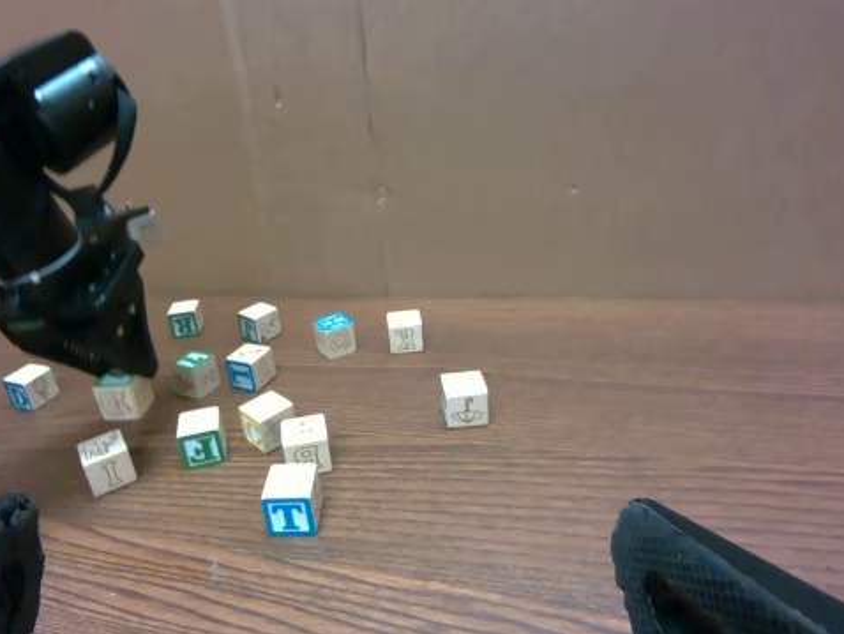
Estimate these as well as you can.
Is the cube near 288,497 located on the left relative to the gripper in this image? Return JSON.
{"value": true}
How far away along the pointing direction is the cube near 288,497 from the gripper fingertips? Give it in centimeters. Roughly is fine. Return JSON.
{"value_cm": 19}
